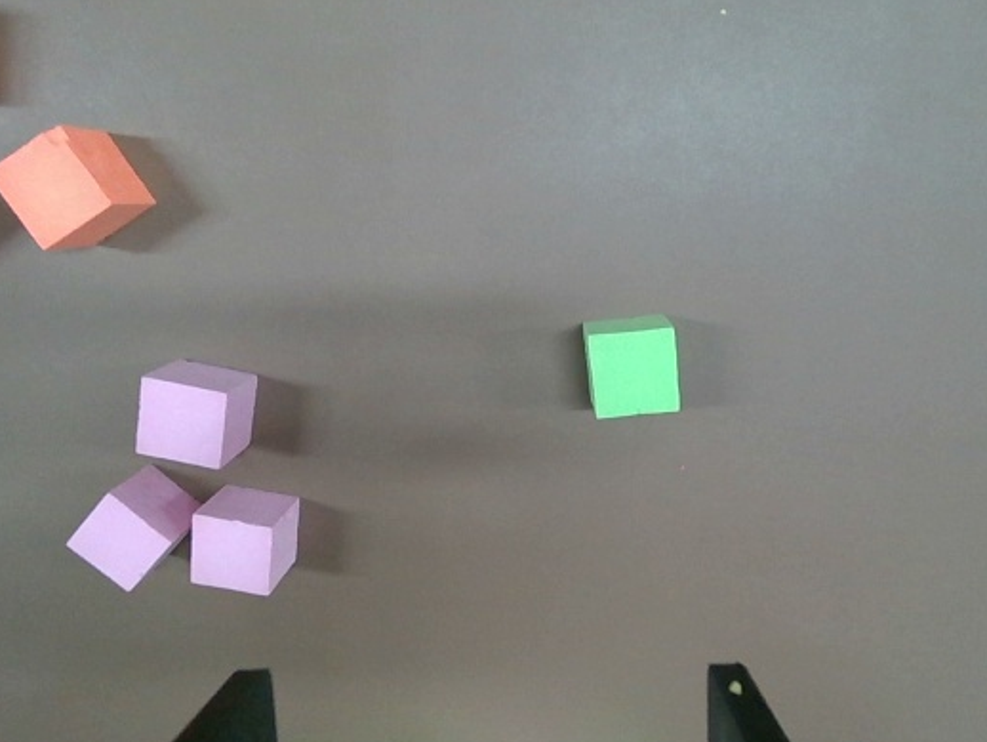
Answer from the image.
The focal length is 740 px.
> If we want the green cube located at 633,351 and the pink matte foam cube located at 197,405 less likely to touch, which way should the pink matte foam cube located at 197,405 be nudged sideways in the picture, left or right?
Left.
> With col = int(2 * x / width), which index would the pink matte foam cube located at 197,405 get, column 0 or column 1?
Column 0.
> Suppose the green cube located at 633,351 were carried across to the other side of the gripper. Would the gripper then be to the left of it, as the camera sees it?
No.
